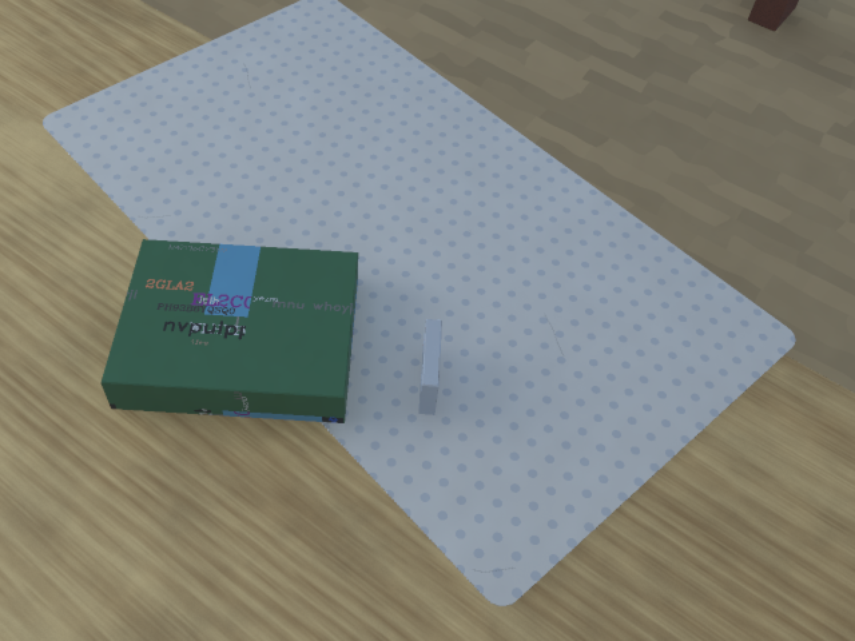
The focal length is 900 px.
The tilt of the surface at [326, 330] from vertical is 90 degrees.
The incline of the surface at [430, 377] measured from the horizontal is 0 degrees.
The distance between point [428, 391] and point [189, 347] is 16 cm.
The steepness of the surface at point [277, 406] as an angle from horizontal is 90 degrees.
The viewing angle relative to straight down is 37 degrees.
